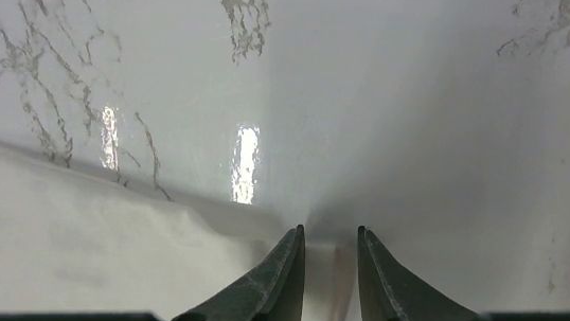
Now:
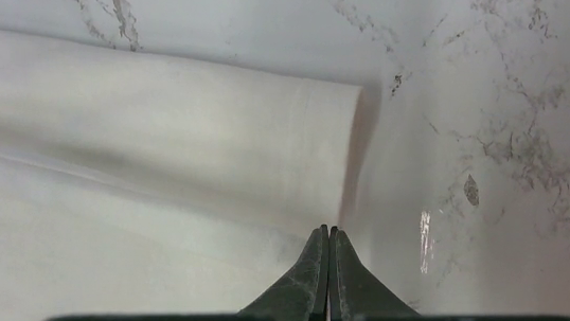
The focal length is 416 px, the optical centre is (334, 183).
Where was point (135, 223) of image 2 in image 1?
out of view
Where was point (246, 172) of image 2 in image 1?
out of view
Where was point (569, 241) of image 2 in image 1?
out of view
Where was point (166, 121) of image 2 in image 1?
out of view
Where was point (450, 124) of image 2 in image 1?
out of view
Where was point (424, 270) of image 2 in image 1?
out of view
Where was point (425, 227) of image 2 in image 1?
out of view
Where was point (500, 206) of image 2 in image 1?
out of view
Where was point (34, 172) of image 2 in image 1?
out of view
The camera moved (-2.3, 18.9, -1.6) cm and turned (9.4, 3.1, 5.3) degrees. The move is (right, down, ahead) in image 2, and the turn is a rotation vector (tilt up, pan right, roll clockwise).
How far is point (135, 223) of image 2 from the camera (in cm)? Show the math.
Match in image 1: out of view, so can't triangulate
Estimated depth ≈ 19.0 cm
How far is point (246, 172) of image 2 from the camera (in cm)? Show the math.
Match in image 1: out of view, so can't triangulate
Estimated depth ≈ 17.8 cm
